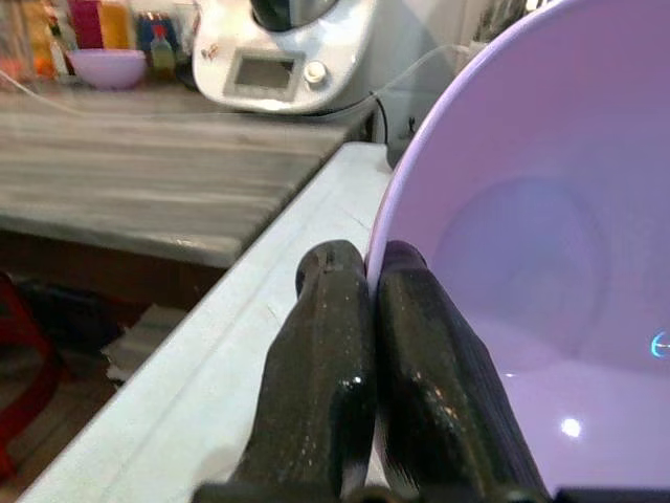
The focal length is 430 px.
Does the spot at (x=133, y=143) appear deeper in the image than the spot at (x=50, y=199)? yes
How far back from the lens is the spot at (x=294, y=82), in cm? 65
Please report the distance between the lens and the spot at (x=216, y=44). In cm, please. 71
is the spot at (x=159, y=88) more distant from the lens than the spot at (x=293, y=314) yes
